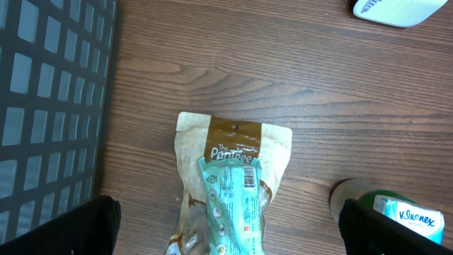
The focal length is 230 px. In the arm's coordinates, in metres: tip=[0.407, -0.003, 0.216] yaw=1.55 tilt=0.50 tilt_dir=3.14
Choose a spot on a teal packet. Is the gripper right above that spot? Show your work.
Teal packet: at (231, 176)
Spot straight below the gripper: (227, 162)
Error right in the picture ≈ 0.005 m
Error up in the picture ≈ -0.016 m
Picture right, in the arm's axes = (cos(yaw), sin(yaw)) = (cos(1.55), sin(1.55)) = (0.021, 1.000)
Picture up, in the arm's axes = (-sin(yaw), cos(yaw)) = (-1.000, 0.021)
Move = error right × picture right + error up × picture up = 0.005 × (0.021, 1.000) + (-0.016) × (-1.000, 0.021) = (0.016, 0.005) m
Target = tip + move = (0.407, -0.003) + (0.016, 0.005) = (0.423, 0.002) m
Distance to move = √(0.016² + 0.005²) = 0.017 m
Lined up (within 0.02 m)? 0.017 < 0.02, so yes
